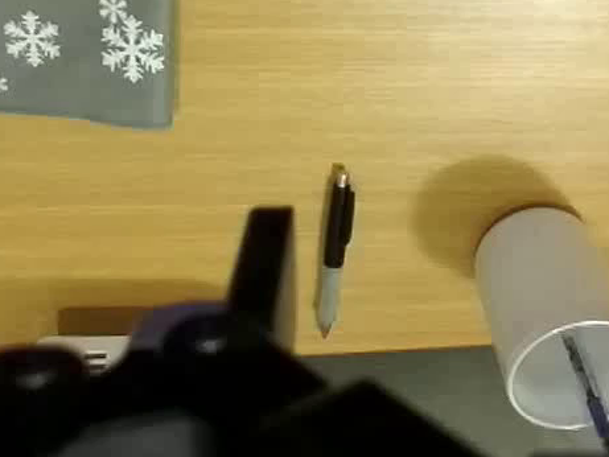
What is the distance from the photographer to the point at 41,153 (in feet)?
1.98

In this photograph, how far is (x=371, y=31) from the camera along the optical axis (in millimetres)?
565

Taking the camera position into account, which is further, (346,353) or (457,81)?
(346,353)

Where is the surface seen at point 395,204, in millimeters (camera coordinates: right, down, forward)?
(61, -17, 648)

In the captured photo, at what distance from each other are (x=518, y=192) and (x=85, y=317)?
308 millimetres

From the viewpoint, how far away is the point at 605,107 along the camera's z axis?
0.61m

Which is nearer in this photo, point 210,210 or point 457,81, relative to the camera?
point 457,81

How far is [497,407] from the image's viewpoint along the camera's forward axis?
30.72 inches

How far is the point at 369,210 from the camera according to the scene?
25.59 inches

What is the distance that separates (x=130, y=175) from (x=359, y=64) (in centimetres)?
16.1

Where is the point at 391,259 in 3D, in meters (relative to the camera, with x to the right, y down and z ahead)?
(0.061, 0.021, 0.679)

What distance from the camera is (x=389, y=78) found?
0.59 m

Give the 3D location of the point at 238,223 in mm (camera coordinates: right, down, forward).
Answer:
(-43, -4, 645)

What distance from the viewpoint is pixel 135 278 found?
66.6 centimetres

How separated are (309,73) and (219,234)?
0.13m

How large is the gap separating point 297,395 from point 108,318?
600 millimetres

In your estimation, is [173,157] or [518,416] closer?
[173,157]

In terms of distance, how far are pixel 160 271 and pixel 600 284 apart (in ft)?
0.94

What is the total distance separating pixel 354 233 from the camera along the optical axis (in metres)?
0.66

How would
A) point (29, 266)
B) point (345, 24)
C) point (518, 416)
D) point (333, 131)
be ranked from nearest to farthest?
point (345, 24), point (333, 131), point (29, 266), point (518, 416)

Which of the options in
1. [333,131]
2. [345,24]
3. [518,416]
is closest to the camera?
[345,24]

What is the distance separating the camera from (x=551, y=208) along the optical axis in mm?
657
